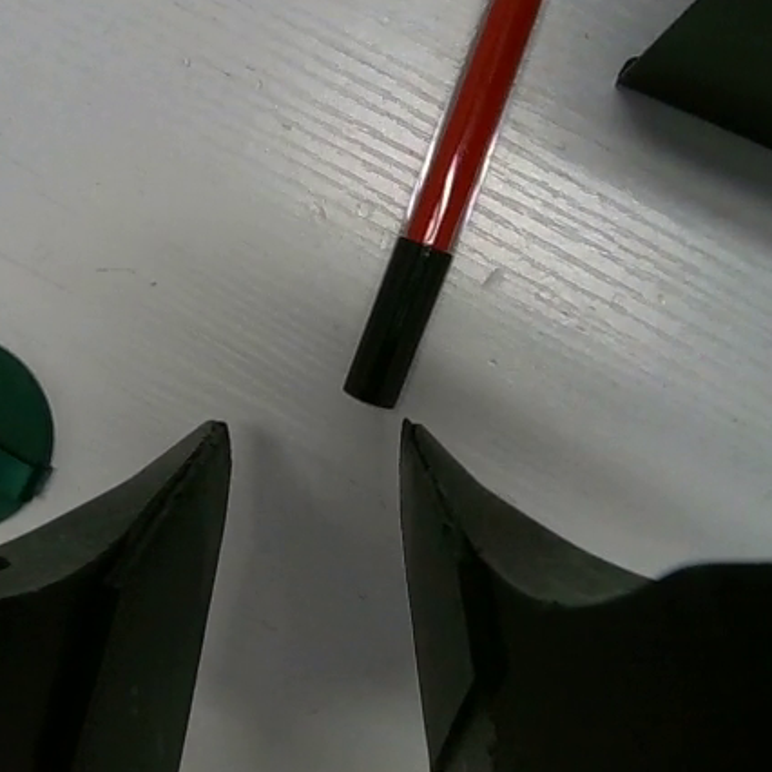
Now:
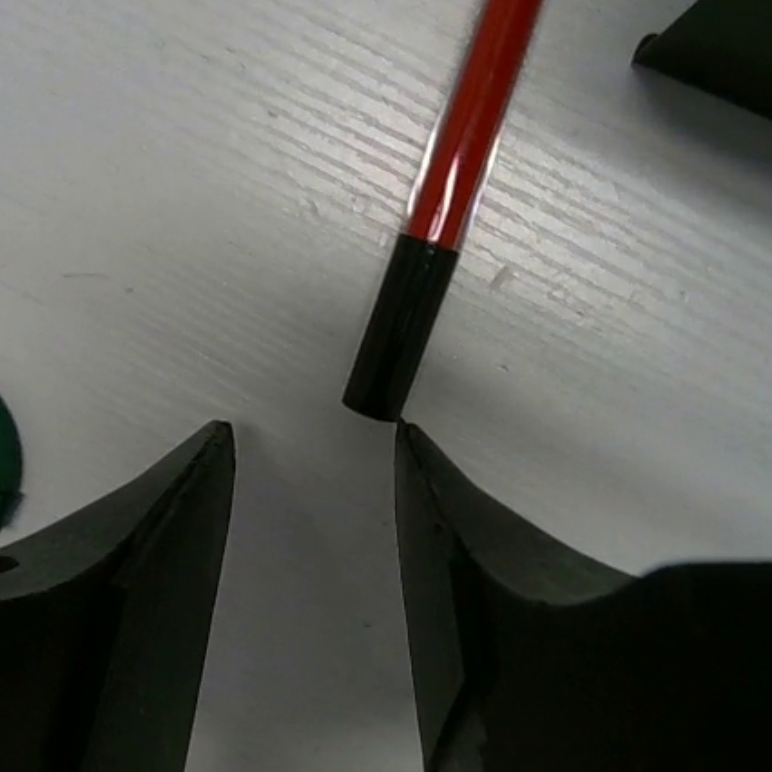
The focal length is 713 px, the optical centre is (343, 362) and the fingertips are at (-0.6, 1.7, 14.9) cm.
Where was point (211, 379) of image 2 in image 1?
[225, 367]
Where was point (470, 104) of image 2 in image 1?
[464, 120]
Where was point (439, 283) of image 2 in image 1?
[433, 283]
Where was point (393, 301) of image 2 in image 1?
[391, 298]
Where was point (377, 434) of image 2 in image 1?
[377, 421]
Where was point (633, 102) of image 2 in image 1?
[618, 120]
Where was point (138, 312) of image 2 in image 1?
[161, 304]
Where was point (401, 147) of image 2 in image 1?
[402, 158]
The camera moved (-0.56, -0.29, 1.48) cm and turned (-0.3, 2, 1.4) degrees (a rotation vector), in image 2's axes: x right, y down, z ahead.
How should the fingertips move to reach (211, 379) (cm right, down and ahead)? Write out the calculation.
In image 1: (225, 367)
Lens distortion: small
Without the rotation = (225, 367) rotated by (0.3, -2, -1.4) degrees = (199, 366)
Parallax in y = 366 - 379 = -13 px
Pixels from centre = 366 - 362 = 4 px
Depth = (focal length * move down - pixels from centre * move ahead) / parallax = (713 * (-0.29) - 4 * 1.48) / (-13) = (-206.77 - 5.92) / (-13) = -212.69 / (-13) = 16.4 cm
Right of the camera = (x - centre x) * depth / focal length = (211 - 343) * 16.4 / 713 = -3.0 cm
Down from the camera = (y - centre y) * depth / focal length = (379 - 362) * 16.4 / 713 = 0.4 cm
Offset = (right, down, depth) - fingertips = (-3.0, 0.4, 16.4) - (-0.6, 1.7, 14.9) = (-2.4, -1.3, 1.5) cm
Would closing now pinch that exact spot? no
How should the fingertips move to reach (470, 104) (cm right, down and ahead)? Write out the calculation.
In image 1: (464, 120)
Lens distortion: small
Without the rotation = (464, 120) rotated by (0.3, -2, -1.4) degrees = (433, 115)
Parallax in x = 433 - 470 = -37 px
Pixels from centre = 433 - 343 = 90 px
Depth = (focal length * move right - pixels from centre * move ahead) / parallax = (713 * (-0.56) - 90 * 1.48) / (-37) = (-399.28 - 133.2) / (-37) = -532.48 / (-37) = 14.4 cm
Right of the camera = (x - centre x) * depth / focal length = (470 - 343) * 14.4 / 713 = 2.6 cm
Down from the camera = (y - centre y) * depth / focal length = (104 - 362) * 14.4 / 713 = -5.2 cm
Offset = (right, down, depth) - fingertips = (2.6, -5.2, 14.4) - (-0.6, 1.7, 14.9) = (3.2, -6.9, -0.5) cm
Would closing now pinch that exact spot? no
